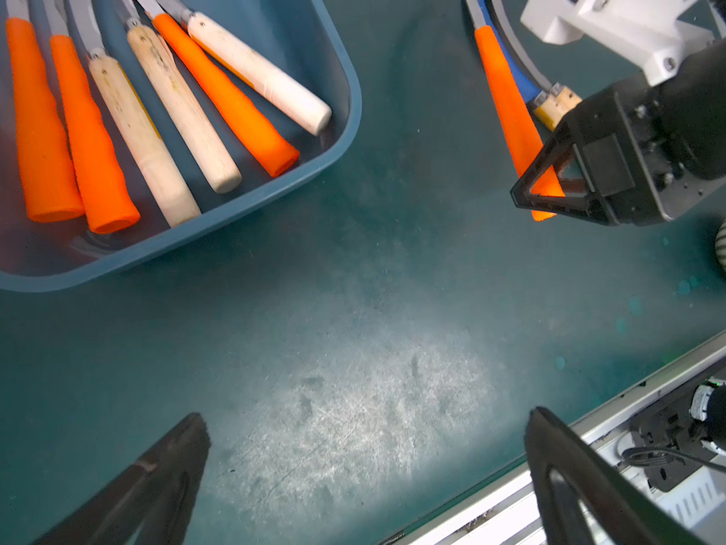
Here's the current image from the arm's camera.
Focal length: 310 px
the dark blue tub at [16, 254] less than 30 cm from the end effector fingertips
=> yes
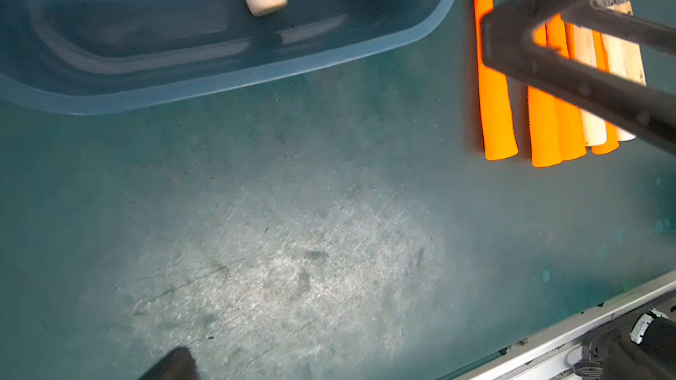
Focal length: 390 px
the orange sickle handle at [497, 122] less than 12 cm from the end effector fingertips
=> no
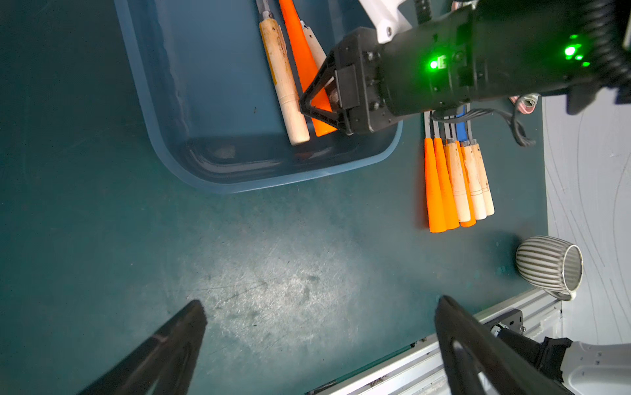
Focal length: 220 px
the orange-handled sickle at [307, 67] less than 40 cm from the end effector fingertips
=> yes
